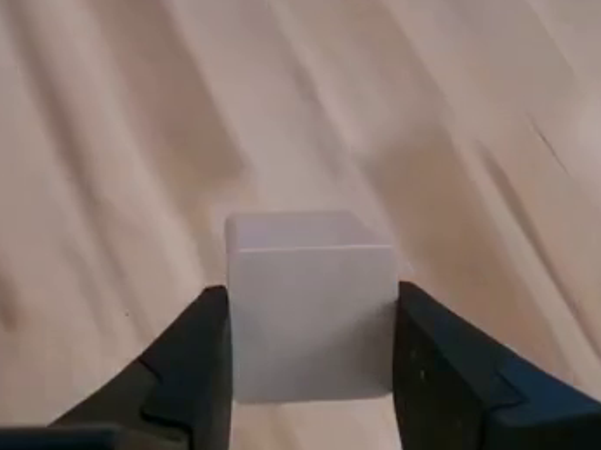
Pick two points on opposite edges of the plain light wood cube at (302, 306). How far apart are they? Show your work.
Actual size ≈ 2.8 cm
Edges: (232, 309), (393, 303)
Apparent size = sqrt((393 - 232)^2 + (309 - 303)^2) = 161 px
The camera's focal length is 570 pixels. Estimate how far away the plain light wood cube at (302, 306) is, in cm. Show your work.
Depth = focal length * actual size / apparent size = 570 * 2.8 / 161 = 9.9 cm
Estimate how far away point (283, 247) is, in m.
0.10
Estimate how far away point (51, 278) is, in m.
0.28
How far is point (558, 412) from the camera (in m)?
0.06
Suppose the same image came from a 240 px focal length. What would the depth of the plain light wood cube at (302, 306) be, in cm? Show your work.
Depth = focal length * actual size / apparent size = 240 * 2.8 / 161 = 4.2 cm
